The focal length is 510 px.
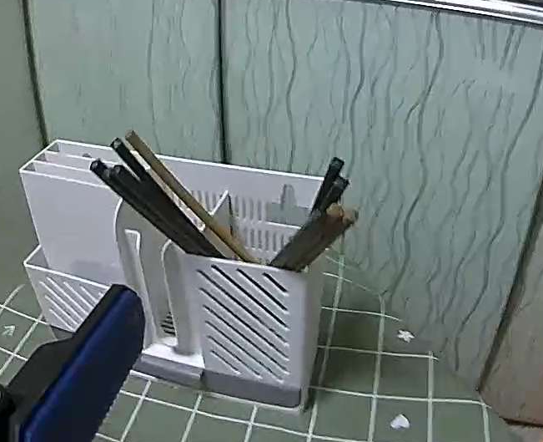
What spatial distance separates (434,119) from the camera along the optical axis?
580 mm

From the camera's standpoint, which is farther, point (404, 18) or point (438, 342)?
point (438, 342)

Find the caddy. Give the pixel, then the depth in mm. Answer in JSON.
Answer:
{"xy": [186, 285], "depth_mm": 359}

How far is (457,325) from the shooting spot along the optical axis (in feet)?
2.374

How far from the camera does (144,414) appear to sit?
408mm

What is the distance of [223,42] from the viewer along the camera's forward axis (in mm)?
665

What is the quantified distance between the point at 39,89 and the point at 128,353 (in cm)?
95.2

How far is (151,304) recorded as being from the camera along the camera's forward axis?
375mm

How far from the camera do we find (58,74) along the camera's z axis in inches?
34.02

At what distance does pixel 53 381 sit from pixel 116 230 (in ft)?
0.887

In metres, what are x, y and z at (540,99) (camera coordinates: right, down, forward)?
(0.297, -0.131, 0.502)

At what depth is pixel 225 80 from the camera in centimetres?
69.4

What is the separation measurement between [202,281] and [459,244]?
42.7 centimetres

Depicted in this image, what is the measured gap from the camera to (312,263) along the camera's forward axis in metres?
0.327

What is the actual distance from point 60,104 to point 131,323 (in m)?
0.903

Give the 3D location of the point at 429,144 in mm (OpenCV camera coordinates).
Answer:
(192, -91, 599)

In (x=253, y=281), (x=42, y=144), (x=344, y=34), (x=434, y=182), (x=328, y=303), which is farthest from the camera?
(x=42, y=144)

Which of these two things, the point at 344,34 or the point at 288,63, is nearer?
the point at 344,34
